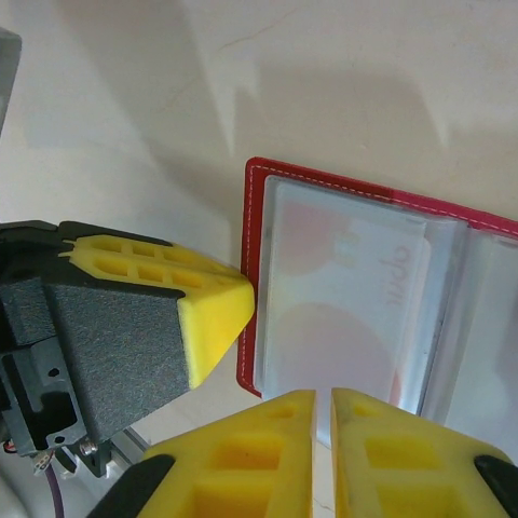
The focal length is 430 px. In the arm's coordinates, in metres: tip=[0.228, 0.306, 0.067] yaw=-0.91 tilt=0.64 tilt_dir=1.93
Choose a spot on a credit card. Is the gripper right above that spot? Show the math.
Credit card: at (348, 297)
Spot straight below the gripper: (406, 339)
Error right in the picture ≈ -0.021 m
Error up in the picture ≈ 0.009 m
Picture right, in the arm's axes = (cos(yaw), sin(yaw)) = (cos(-0.91), sin(-0.91)) = (0.614, -0.790)
Picture up, in the arm's axes = (-sin(yaw), cos(yaw)) = (0.790, 0.614)
Move = error right × picture right + error up × picture up = -0.021 × (0.614, -0.790) + 0.009 × (0.790, 0.614) = (-0.006, 0.022) m
New position = tip + move = (0.228, 0.306) + (-0.006, 0.022) = (0.222, 0.328) m
Length of the move = √((-0.006)² + 0.022²) = 0.023 m
Lined up (within 0.02 m)? 0.023 ≥ 0.02, so no
